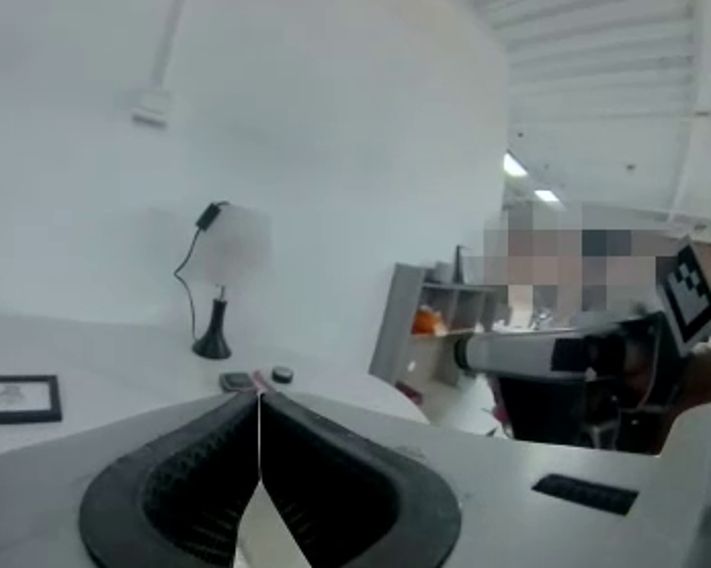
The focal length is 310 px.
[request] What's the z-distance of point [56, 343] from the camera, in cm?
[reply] 44.5
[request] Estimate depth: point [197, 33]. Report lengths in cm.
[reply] 58.7
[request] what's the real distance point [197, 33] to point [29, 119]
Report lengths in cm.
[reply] 49.5
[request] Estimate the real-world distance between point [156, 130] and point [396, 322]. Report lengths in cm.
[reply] 109.8
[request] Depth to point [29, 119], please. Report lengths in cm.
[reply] 37.1
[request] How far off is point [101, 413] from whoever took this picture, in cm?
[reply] 35.7
